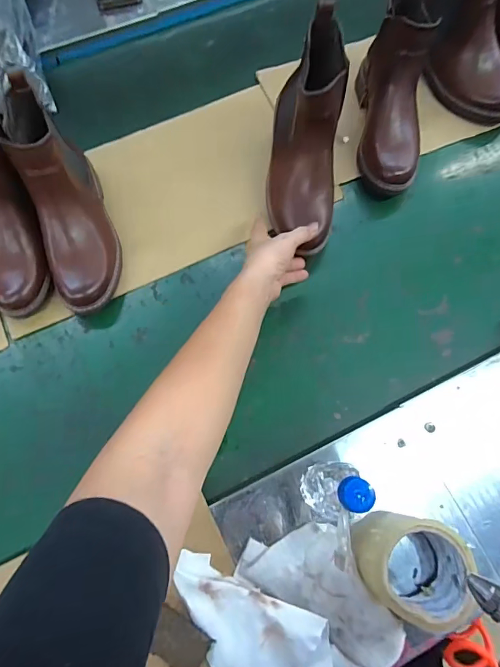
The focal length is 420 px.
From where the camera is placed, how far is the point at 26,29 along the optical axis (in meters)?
0.638

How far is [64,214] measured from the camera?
1.729ft

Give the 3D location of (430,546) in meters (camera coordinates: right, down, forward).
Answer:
(0.204, 0.242, 0.476)

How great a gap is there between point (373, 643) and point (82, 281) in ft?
1.744

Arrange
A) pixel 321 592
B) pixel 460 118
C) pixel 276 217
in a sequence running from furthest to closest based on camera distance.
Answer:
pixel 460 118 > pixel 276 217 > pixel 321 592

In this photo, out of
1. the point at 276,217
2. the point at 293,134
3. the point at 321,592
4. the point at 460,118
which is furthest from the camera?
the point at 460,118

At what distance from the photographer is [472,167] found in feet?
2.199

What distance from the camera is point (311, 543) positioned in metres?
0.459

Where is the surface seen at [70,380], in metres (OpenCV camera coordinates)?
(-0.234, 0.062, 0.538)

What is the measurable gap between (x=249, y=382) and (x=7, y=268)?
0.359 metres

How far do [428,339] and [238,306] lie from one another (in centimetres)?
30.0

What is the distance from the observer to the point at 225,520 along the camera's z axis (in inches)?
18.51

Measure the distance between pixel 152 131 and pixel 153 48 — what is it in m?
0.209

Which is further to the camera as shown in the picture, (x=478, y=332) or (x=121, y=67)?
(x=121, y=67)

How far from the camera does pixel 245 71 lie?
0.781m

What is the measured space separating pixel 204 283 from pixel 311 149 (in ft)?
0.742

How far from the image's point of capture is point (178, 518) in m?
0.285

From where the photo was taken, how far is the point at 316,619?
418mm

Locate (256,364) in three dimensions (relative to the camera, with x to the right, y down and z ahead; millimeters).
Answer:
(8, 42, 564)

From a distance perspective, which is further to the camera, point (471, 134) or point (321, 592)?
point (471, 134)

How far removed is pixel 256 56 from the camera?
2.547 ft

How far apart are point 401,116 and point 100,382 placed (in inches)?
22.42

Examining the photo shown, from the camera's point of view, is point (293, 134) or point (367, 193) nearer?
point (293, 134)
